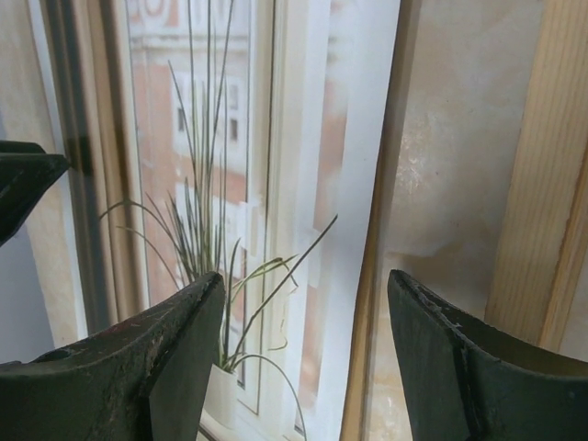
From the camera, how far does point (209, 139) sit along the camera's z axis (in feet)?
0.649

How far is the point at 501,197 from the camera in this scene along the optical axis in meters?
0.115

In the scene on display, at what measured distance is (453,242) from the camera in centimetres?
12.8

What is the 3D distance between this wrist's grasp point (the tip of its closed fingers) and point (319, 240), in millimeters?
21

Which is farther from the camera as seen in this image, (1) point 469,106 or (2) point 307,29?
(2) point 307,29

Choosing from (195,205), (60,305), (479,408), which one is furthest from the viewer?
(60,305)

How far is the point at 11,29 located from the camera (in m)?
0.344

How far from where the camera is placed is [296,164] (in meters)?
0.163

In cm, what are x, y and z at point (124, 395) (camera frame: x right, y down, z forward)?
(-3.0, 3.1, 7.1)

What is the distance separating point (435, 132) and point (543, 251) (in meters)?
0.048

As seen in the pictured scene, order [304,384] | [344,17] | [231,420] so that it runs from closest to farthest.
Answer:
[344,17], [304,384], [231,420]

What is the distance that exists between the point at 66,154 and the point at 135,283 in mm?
121

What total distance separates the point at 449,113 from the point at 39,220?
42.9 centimetres

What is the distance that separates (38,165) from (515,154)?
30.9cm

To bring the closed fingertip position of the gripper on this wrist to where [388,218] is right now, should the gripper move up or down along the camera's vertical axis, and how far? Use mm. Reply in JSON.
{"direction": "up", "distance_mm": 22}

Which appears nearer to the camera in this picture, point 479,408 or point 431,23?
point 479,408

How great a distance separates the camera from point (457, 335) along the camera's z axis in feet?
0.273

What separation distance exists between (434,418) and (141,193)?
0.219m

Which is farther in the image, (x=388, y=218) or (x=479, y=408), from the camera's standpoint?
(x=388, y=218)

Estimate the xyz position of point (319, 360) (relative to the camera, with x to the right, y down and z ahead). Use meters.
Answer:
(0.012, 0.064, 0.181)

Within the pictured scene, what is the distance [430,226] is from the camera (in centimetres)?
13.2

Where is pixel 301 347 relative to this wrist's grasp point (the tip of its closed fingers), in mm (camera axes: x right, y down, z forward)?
(-1, 39, 39)

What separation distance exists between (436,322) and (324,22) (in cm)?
10.7

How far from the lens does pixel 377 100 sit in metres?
0.133

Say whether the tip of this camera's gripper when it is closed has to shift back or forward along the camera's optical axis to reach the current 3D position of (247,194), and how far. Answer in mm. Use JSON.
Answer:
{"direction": "forward", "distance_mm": 39}

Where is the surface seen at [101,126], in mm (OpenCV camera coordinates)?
(-128, -63, 271)

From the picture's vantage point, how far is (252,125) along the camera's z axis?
0.575 ft
